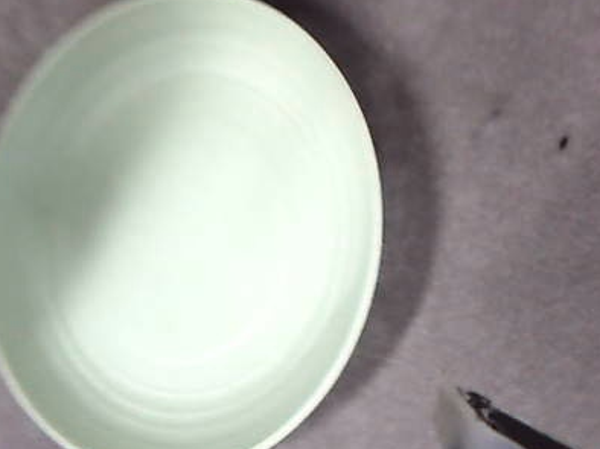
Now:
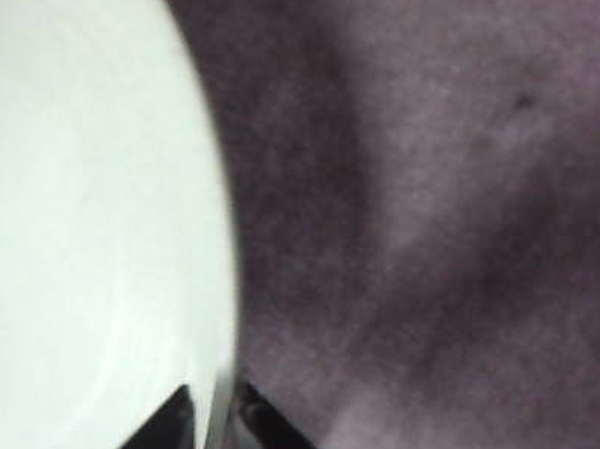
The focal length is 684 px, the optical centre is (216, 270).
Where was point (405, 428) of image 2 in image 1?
[441, 291]
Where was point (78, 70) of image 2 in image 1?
[253, 110]
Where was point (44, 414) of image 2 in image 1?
[212, 320]
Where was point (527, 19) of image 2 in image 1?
[495, 73]
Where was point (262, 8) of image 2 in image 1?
[359, 74]
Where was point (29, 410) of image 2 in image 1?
[202, 319]
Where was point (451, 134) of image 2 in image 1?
[461, 131]
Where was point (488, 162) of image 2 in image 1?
[480, 143]
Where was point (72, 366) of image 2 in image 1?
[234, 284]
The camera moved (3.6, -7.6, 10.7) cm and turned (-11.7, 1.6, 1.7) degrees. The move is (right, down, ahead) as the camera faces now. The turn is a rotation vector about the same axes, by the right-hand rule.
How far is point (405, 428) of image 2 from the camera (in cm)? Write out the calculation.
Match in image 1: (441, 291)
Lens distortion: small
With the camera's turn undone = (441, 291) rotated by (11.7, -1.6, -1.7) degrees = (422, 144)
Shift in y = 144 − 428 = -284 px
Pixels from centre = 144 − 270 = -126 px
Depth = (focal length × move down − pixels from centre × move ahead) / shift = (684 × (-7.6) − (-126) × 10.7) / (-284) = (-5198.4 − (-1348.2)) / (-284) = -3850.2 / (-284) = 13.6 cm
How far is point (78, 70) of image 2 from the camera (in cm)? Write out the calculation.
Match in image 1: (253, 110)
Lens distortion: small
With the camera's turn undone = (253, 110) rotated by (11.7, -1.6, -1.7) degrees = (229, -48)
Shift in x = 229 − 78 = 151 px
Pixels from centre = 229 − 216 = 13 px
Depth = (focal length × move right − pixels from centre × move ahead) / shift = (684 × 3.6 − 13 × 10.7) / 151 = (2462.4 − 139.1) / 151 = 2323.3 / 151 = 15.4 cm
